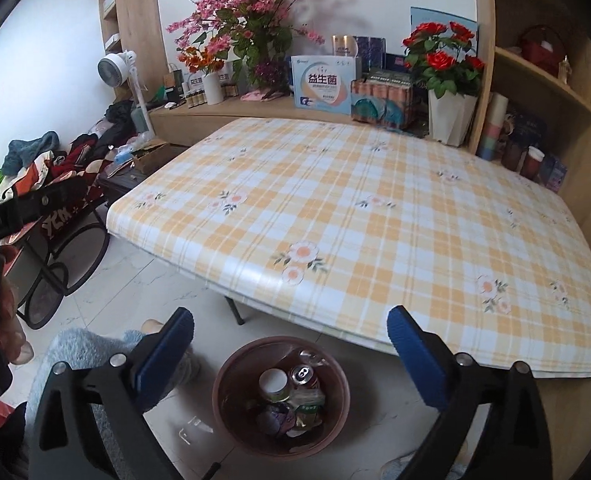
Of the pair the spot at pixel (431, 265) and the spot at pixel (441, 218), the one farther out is the spot at pixel (441, 218).
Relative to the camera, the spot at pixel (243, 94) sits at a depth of 124.7 cm.
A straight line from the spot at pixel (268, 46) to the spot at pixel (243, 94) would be 35.9 cm long.
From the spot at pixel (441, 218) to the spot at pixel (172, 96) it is 186.8 cm.
